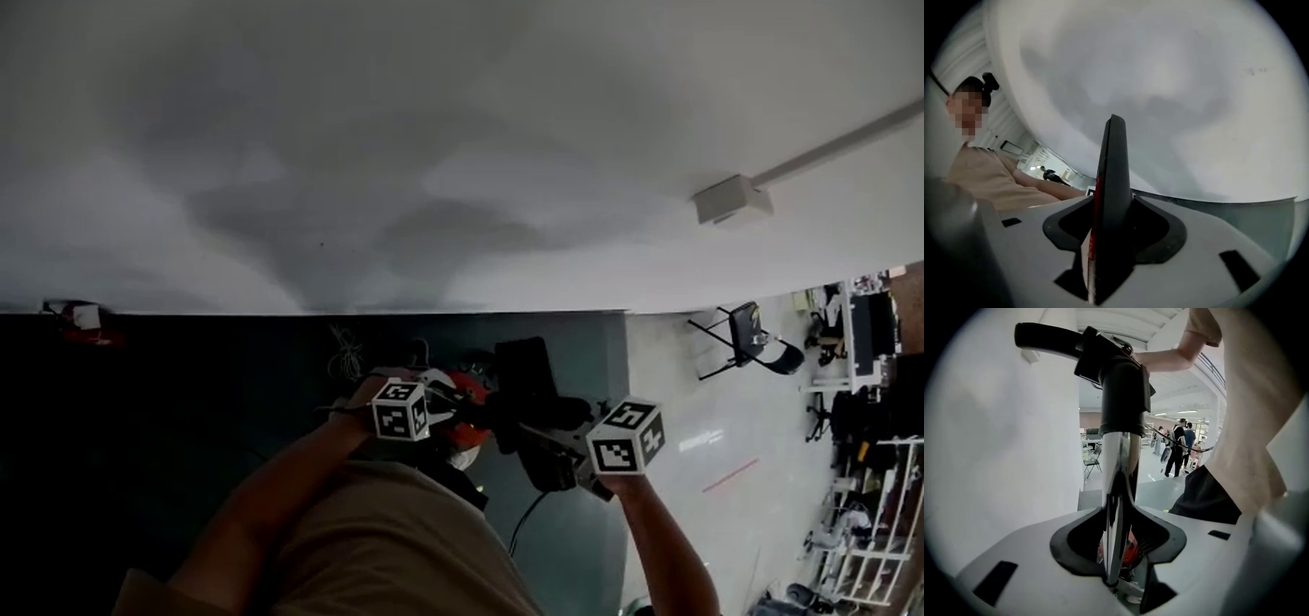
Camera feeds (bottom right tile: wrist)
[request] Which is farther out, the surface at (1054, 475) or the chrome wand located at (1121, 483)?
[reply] The surface at (1054, 475)
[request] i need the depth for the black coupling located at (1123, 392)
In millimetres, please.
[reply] 74 millimetres
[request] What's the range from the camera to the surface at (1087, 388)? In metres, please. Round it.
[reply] 2.78 metres
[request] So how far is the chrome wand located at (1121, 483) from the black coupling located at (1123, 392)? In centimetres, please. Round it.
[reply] 9 centimetres
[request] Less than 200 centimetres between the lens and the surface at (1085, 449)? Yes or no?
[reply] No
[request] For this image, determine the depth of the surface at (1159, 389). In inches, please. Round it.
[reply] 96 inches
